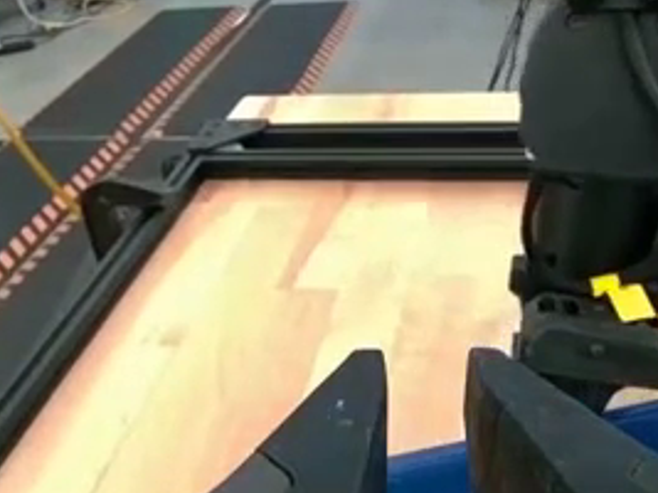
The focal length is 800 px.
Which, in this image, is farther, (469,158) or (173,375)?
(469,158)

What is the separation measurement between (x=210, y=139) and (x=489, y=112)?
260mm

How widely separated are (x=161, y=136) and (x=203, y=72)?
589 mm

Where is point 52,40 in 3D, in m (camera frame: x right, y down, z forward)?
(-1.327, -0.990, 3.893)

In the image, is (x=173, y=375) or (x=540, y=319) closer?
(x=540, y=319)

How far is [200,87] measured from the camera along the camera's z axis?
3.14 m

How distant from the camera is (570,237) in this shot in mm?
339

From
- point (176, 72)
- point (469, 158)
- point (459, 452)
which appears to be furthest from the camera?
point (176, 72)

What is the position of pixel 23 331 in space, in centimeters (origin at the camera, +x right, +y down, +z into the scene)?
(-74.0, 20.7, 195.3)

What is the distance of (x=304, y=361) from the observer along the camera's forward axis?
1.635 feet

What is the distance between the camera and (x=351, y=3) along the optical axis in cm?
381.7

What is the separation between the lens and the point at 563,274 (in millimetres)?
341

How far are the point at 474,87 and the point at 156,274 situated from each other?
2.40 metres

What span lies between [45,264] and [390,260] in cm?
181.2

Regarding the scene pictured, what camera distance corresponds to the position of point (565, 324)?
0.30 meters

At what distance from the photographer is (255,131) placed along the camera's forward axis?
0.74 meters

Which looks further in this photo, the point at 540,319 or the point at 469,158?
the point at 469,158

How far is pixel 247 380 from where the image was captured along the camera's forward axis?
1.606 feet

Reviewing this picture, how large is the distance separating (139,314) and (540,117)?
0.36 m

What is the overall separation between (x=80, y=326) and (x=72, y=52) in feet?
11.38

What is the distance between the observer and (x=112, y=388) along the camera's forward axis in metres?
0.50

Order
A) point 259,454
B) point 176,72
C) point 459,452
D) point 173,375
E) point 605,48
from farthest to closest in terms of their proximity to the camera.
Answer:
point 176,72 → point 173,375 → point 459,452 → point 605,48 → point 259,454

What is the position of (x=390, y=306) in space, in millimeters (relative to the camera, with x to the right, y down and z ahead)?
(42, 41, 534)
